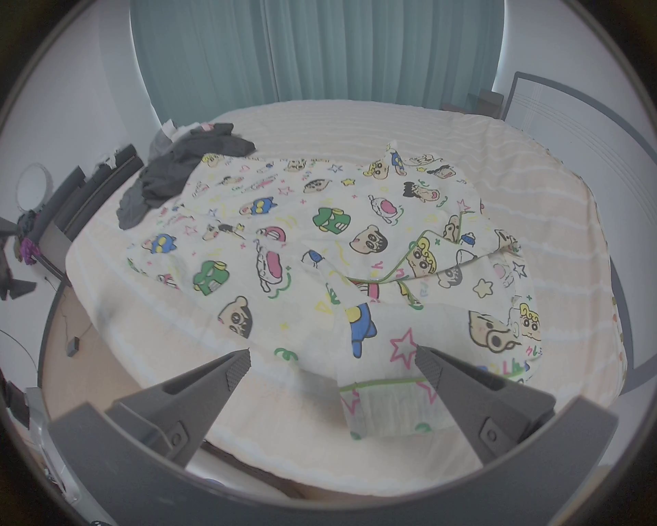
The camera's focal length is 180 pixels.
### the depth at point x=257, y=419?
112 mm

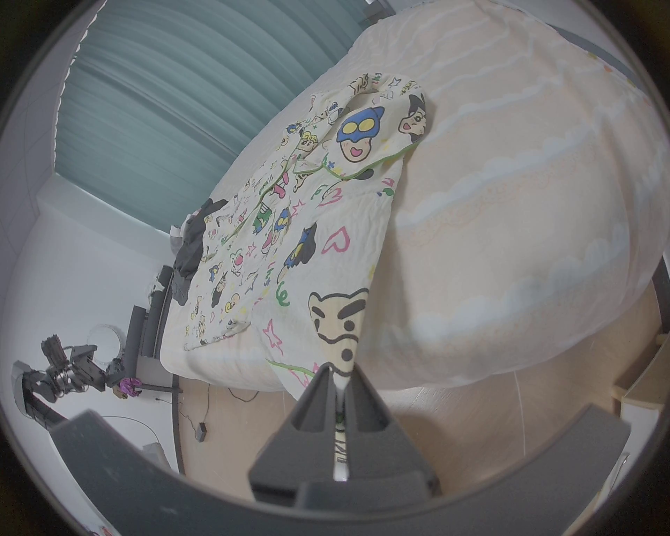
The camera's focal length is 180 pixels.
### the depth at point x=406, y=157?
138 mm

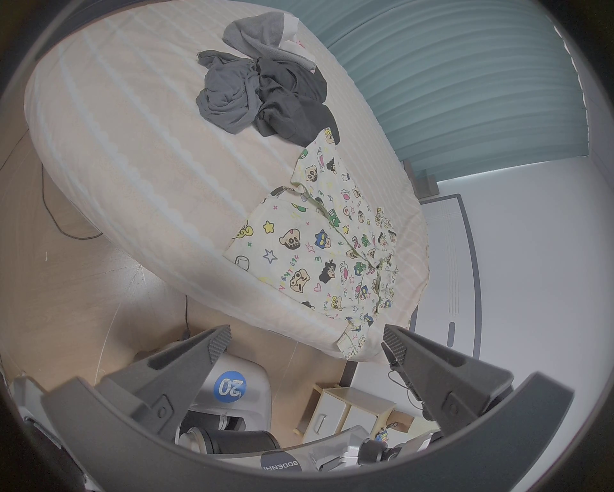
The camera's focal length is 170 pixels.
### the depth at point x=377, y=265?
575 mm

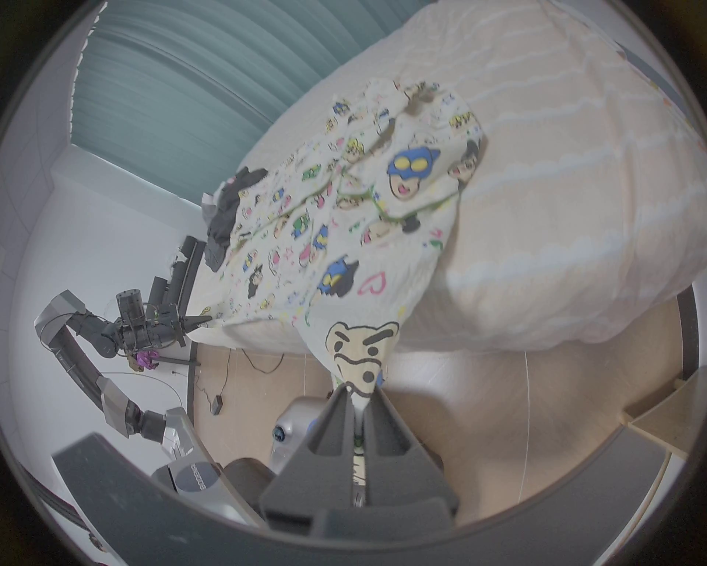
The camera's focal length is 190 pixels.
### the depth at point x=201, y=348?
1914 mm

